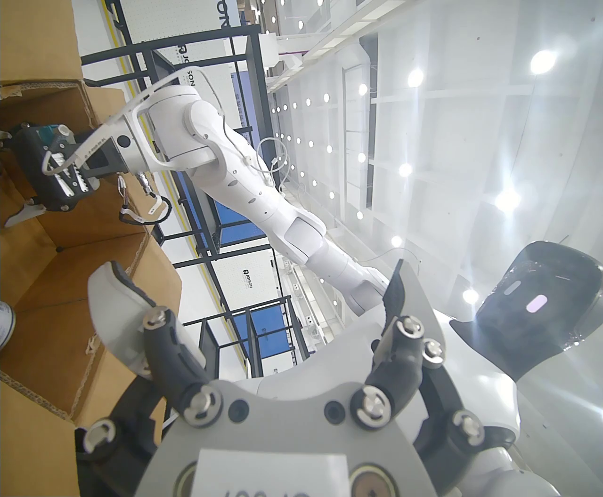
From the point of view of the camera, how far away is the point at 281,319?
3716 mm

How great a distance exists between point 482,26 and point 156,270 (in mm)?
5422

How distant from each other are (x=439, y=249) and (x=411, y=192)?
1371 mm

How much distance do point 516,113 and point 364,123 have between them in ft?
9.58

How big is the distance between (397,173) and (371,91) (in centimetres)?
190.8

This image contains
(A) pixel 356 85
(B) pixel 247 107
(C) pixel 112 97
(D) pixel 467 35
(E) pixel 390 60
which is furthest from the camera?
(A) pixel 356 85

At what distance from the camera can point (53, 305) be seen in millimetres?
266

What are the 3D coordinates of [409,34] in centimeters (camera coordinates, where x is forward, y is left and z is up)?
(394.0, -229.0, 413.3)

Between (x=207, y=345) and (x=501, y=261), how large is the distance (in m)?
4.83

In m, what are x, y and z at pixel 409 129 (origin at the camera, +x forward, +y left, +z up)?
(4.503, -2.484, 2.539)

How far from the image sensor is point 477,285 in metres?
4.10

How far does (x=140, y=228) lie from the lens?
383 mm

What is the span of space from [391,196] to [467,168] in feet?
5.26

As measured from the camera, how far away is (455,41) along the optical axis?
3.38 meters

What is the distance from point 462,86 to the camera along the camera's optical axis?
11.587 feet

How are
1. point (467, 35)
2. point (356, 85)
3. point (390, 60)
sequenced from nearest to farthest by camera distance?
1. point (467, 35)
2. point (390, 60)
3. point (356, 85)

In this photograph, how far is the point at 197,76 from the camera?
226.3 cm

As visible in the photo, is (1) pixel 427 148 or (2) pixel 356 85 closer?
(1) pixel 427 148

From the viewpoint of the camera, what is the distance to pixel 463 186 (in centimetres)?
399.3

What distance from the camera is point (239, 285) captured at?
3574 millimetres

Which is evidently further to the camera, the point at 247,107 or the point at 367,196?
the point at 367,196

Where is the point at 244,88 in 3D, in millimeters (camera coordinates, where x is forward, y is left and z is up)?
(2442, 483, 1830)

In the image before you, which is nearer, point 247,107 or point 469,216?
point 247,107
